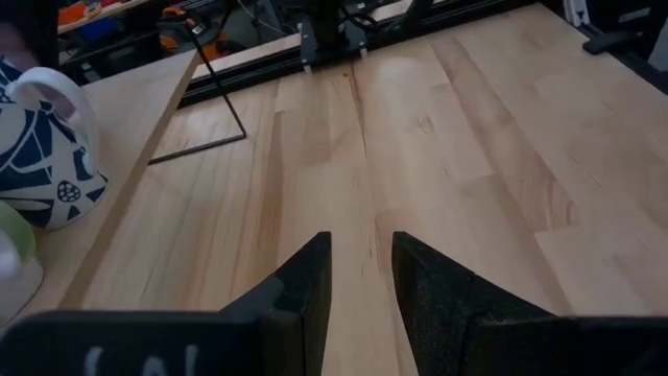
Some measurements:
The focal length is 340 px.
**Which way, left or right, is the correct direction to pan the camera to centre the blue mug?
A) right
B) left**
B

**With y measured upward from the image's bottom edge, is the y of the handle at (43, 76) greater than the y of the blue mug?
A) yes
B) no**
A

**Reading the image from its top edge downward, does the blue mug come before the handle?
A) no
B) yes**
A

